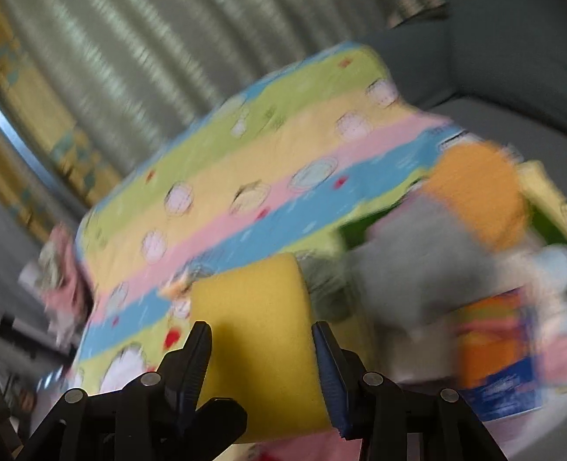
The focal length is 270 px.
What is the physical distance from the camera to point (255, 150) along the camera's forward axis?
61.3cm

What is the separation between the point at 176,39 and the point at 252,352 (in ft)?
3.611

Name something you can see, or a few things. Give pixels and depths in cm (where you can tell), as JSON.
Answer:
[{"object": "orange plush", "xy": [476, 195], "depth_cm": 19.1}, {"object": "yellow sponge", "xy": [262, 335], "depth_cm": 10.6}, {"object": "striped blanket", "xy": [218, 186], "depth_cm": 62.4}, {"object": "boxy printed package", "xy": [498, 362]}, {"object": "grey plush", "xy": [415, 256], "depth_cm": 18.2}, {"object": "green-walled bin", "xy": [554, 238]}]

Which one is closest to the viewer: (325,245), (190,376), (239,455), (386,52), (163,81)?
(190,376)

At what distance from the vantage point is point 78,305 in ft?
2.016

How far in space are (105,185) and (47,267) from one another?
1.549 feet

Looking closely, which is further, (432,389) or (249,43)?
(249,43)

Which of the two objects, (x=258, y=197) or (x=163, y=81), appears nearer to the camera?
(x=258, y=197)

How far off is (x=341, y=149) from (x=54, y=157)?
3.697ft

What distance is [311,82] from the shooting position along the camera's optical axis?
570mm

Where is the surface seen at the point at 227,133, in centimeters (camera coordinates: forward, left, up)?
(61.0, 13.1, 23.6)

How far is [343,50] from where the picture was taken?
22.85 inches

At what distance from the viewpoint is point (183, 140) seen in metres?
0.643

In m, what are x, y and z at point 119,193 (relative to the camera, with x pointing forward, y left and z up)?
(0.651, 0.454, 0.114)

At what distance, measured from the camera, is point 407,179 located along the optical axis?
376mm

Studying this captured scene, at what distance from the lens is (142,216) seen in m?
0.634

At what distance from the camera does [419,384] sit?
0.460 ft

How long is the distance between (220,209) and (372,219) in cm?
44.9
